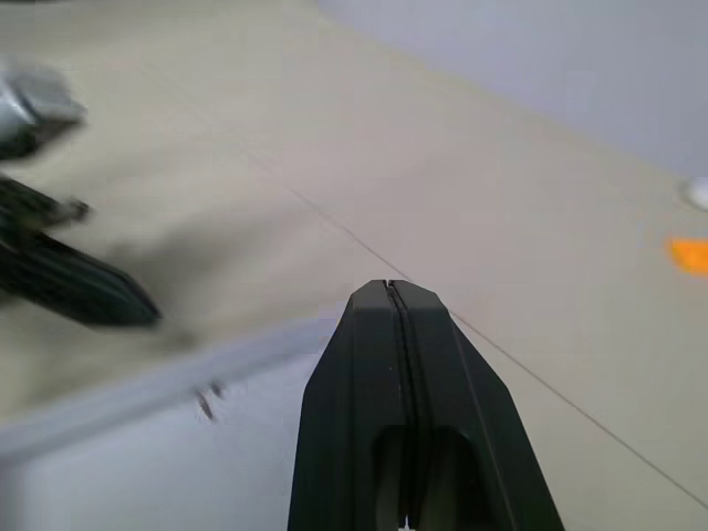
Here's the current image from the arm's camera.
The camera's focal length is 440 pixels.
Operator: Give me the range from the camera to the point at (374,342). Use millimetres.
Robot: 71 millimetres
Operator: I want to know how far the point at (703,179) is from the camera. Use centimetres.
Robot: 42.5 centimetres
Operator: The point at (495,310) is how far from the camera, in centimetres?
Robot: 28.4 centimetres
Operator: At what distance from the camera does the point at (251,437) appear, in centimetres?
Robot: 20.1 centimetres
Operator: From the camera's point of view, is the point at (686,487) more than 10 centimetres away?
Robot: yes
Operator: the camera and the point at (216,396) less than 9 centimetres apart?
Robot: no
